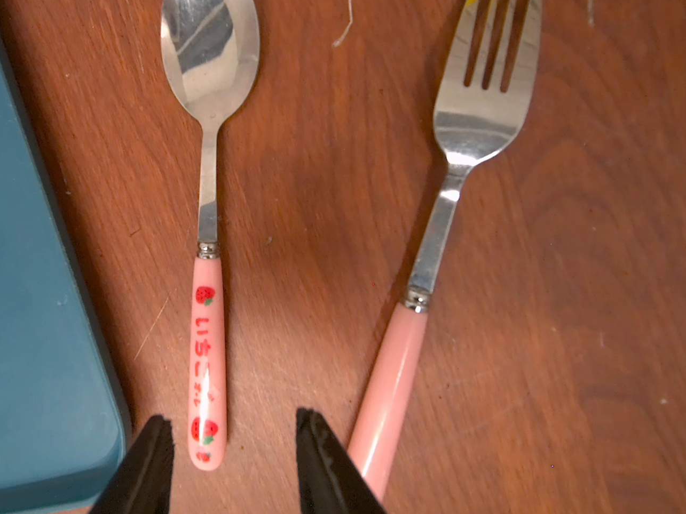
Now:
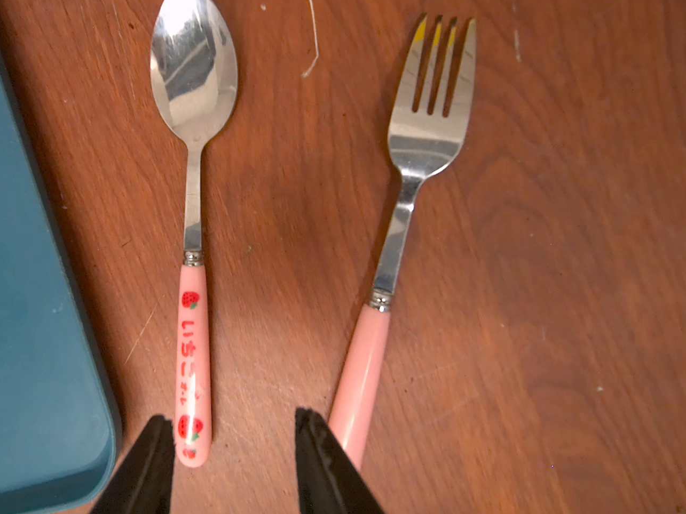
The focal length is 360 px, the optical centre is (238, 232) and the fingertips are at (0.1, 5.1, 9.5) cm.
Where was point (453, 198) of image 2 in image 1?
[504, 186]
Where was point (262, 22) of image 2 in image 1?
out of view
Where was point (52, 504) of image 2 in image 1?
[63, 501]
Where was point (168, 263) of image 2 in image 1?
[180, 254]
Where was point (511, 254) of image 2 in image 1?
[568, 249]
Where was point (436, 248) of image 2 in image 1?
[482, 242]
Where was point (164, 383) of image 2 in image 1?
[176, 381]
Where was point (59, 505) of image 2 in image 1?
[71, 502]
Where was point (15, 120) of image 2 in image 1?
[12, 97]
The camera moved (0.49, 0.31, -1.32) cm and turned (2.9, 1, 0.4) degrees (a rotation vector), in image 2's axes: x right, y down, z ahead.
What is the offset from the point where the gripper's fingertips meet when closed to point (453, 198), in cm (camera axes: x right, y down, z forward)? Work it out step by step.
Match in image 1: (504, 186)
Lens distortion: small
Without the rotation = (504, 186) rotated by (-2.9, -1, -0.4) degrees = (493, 203)
Parallax in x = 493 - 453 = 40 px
Pixels from centre = 493 - 238 = 255 px
Depth = (focal length · move right - pixels from centre · move ahead) / parallax = (360 · 0.49 - 255 · (-1.32)) / 40 = (176.4 - (-336.6)) / 40 = 513 / 40 = 12.8 cm
Right of the camera = (x - centre x) · depth / focal length = (453 - 238) · 12.8 / 360 = 7.6 cm
Down from the camera = (y - centre y) · depth / focal length = (198 - 232) · 12.8 / 360 = -1.2 cm
From the fingertips = (right, down, depth) - fingertips = (7.6, -1.2, 12.8) - (0.1, 5.1, 9.5) = (7.5, -6.3, 3.3) cm
Between the fingers? no
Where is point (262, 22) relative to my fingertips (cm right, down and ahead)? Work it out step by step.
Match in image 1: out of view, so can't triangulate
Estimated depth ≈ 13.7 cm
Right of the camera ≈ 0.9 cm
Down from the camera ≈ -7.5 cm
From the fingertips = (right, down, depth) - fingertips = (0.9, -7.5, 13.7) - (0.1, 5.1, 9.5) = (0.8, -12.6, 4.2) cm
Between the fingers? no
